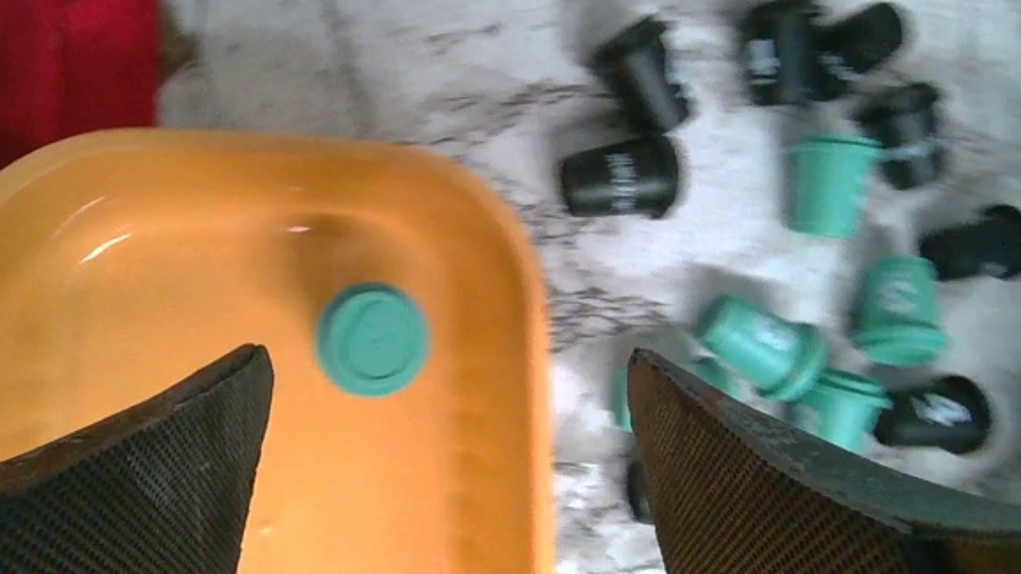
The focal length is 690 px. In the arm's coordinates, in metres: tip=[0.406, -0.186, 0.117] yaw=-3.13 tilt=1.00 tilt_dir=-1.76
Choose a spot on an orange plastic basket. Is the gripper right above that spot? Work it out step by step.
Orange plastic basket: at (124, 256)
Where the gripper would land: (373, 355)
Gap right in the image ≈ -0.079 m
Gap up in the image ≈ 0.034 m
Image right, in the arm's axes = (cos(yaw), sin(yaw)) = (cos(-3.13), sin(-3.13)) = (-1.000, -0.012)
Image up, in the arm's axes = (-sin(yaw), cos(yaw)) = (0.012, -1.000)
Move = gap right × image right + gap up × image up = -0.079 × (-1.000, -0.012) + 0.034 × (0.012, -1.000) = (0.079, -0.033) m
Target = tip + move = (0.406, -0.186) + (0.079, -0.033) = (0.485, -0.219) m
Length of the move = √(0.079² + (-0.033)²) = 0.086 m
Lined up (within 0.02 m)? 0.086 ≥ 0.02, so no
